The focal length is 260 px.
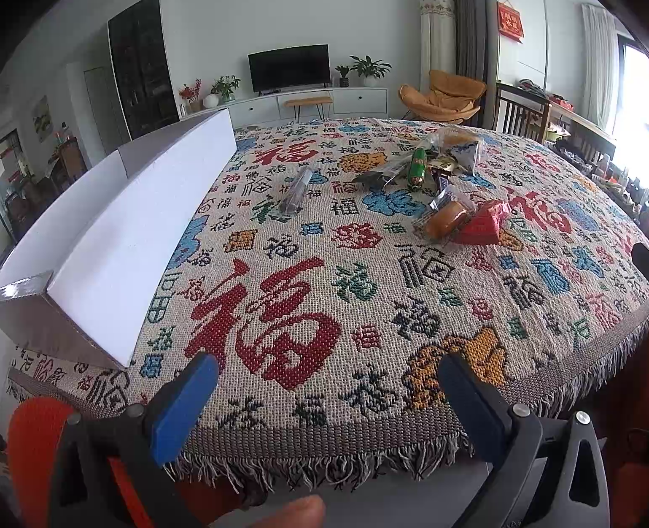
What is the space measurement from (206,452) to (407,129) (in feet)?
2.26

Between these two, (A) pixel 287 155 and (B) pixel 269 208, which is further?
(A) pixel 287 155

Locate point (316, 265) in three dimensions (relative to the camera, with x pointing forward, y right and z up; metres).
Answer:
(0.228, -0.007, -0.001)

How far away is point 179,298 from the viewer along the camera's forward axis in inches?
8.31

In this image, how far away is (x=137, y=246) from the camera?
0.19 meters

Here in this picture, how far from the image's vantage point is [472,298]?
18.8cm

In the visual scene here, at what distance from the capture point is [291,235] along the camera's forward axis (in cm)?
26.2

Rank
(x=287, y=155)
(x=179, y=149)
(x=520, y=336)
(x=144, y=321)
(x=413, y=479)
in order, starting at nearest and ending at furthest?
(x=413, y=479), (x=520, y=336), (x=144, y=321), (x=179, y=149), (x=287, y=155)

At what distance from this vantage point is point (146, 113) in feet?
7.37

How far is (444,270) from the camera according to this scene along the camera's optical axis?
0.699 feet

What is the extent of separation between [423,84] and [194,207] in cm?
296.7

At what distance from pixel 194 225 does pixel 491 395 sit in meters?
0.34

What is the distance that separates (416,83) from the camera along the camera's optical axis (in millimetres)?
2332

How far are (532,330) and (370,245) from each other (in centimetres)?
16.8

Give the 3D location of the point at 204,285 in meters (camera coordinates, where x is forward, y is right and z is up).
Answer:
(0.220, -0.110, -0.019)

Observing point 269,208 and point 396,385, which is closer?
point 396,385

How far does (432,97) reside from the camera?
6.332 ft

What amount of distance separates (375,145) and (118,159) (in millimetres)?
593

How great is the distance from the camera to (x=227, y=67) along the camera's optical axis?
7.139ft

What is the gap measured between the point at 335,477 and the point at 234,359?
0.340 ft

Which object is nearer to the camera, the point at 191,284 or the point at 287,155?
the point at 191,284

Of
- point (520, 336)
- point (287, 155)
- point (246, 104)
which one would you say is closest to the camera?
point (520, 336)

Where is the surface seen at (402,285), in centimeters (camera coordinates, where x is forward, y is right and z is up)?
(20.5, 6.3, -1.8)
